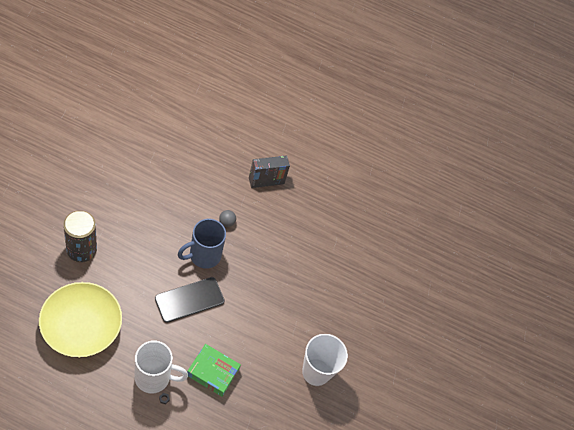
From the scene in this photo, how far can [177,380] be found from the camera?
177.5cm

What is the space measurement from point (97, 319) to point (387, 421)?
2.143 feet

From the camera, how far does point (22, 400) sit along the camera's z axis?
1735mm

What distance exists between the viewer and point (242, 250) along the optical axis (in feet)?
6.512

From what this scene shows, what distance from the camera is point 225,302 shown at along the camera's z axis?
1.913 m

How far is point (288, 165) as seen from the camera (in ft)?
6.635

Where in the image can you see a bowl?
(80, 319)

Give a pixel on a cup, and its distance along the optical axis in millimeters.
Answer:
(323, 359), 1870 millimeters

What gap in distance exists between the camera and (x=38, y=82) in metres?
2.124

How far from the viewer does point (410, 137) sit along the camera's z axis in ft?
7.311

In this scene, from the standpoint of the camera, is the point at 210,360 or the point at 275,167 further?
the point at 275,167

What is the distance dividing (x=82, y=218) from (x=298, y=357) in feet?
1.801

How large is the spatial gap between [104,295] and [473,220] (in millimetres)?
912

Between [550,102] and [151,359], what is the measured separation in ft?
4.274

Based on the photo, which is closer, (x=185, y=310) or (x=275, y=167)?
(x=185, y=310)

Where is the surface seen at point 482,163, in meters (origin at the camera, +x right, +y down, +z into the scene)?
(0.503, -0.134, 2.225)

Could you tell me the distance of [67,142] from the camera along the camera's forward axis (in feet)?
6.730

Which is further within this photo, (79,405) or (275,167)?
(275,167)

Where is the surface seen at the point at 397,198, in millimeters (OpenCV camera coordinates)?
(273, -41, 2128)
